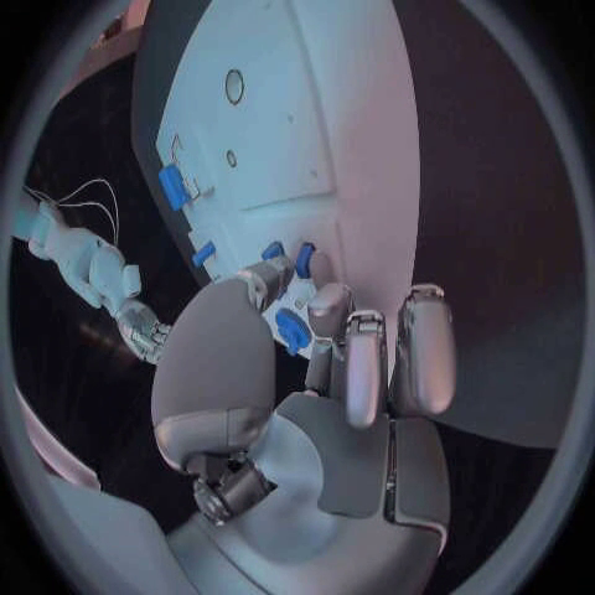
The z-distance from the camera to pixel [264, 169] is 11.3cm.
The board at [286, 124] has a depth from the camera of 8.4cm.
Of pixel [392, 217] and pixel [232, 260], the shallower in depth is pixel [392, 217].
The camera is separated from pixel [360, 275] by 12.7cm.
